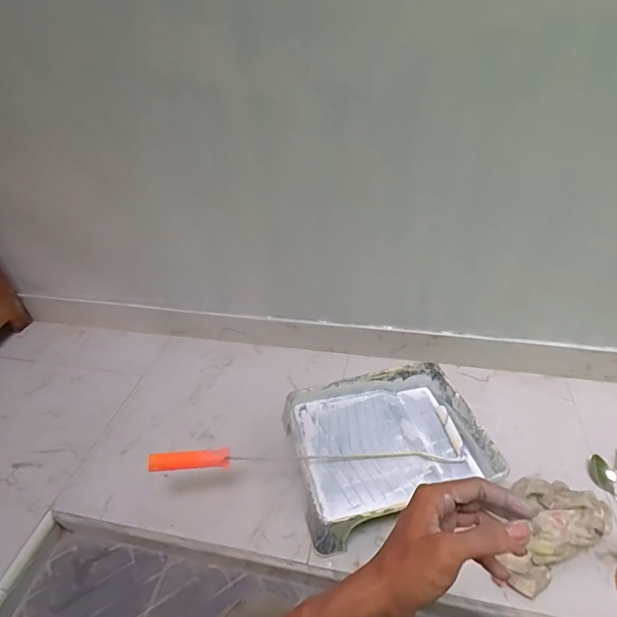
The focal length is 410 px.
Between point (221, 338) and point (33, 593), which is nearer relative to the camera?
point (33, 593)

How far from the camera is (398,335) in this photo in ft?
3.23

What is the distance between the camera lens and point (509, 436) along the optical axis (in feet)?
2.67

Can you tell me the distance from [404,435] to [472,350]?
0.965 feet

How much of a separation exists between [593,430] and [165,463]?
32.44 inches

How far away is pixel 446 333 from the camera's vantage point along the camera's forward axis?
95.8cm

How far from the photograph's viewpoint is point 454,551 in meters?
0.29

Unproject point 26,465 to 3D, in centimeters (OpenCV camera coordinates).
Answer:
(-57.6, 32.0, 83.4)

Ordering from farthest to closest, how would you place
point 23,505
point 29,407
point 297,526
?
point 29,407, point 23,505, point 297,526

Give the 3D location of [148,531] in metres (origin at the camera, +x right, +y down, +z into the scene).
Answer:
(-0.286, 0.399, 0.730)

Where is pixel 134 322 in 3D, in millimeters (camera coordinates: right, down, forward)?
(-479, 38, 1124)

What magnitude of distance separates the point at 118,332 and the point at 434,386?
837 millimetres

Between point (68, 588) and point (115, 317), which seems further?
point (115, 317)

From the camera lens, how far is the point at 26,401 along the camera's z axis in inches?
38.37

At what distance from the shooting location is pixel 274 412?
890 millimetres

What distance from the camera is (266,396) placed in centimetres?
92.5

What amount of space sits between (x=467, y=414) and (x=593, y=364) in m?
0.35

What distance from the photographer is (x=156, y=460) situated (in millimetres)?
669

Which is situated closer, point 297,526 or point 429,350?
point 297,526

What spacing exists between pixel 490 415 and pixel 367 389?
255 millimetres

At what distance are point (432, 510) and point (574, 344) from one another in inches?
30.47

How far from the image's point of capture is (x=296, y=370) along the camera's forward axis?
991 mm

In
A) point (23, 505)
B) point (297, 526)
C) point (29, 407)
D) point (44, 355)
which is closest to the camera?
point (297, 526)
